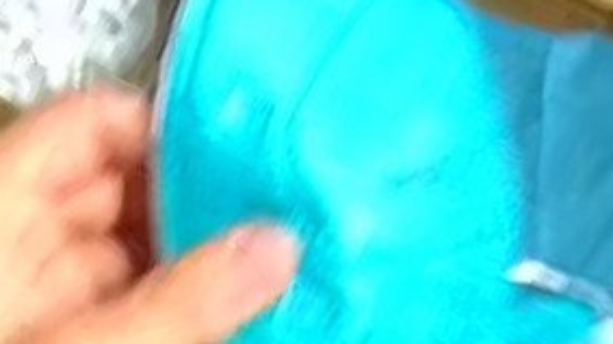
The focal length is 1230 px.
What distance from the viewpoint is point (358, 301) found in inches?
11.29

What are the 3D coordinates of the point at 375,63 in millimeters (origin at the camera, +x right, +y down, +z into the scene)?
(17, -26, 301)

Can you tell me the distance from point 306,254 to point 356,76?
45 mm

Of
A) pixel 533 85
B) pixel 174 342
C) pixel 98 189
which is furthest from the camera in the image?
pixel 533 85

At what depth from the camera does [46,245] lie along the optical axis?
28.9cm

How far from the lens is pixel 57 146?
0.278 meters

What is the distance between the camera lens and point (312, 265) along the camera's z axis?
0.934ft

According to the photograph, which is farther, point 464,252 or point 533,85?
point 533,85

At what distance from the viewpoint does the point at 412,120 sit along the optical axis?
303 mm

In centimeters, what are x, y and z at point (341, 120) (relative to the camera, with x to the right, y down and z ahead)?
(0.8, -1.2, 29.4)

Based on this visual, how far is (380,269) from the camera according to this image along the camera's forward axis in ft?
0.961

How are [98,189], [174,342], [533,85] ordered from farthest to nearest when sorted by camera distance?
[533,85], [98,189], [174,342]

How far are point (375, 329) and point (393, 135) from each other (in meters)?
0.047

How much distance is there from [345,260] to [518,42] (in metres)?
0.345

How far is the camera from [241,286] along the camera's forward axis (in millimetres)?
279

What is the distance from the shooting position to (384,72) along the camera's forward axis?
0.989 feet

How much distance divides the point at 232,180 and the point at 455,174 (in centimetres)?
6.3

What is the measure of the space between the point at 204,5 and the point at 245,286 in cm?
6.6

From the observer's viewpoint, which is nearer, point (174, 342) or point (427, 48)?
point (174, 342)

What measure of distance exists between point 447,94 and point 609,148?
27.8cm

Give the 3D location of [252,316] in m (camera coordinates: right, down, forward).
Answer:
(-0.012, 0.033, 0.283)

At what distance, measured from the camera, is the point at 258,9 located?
290 millimetres
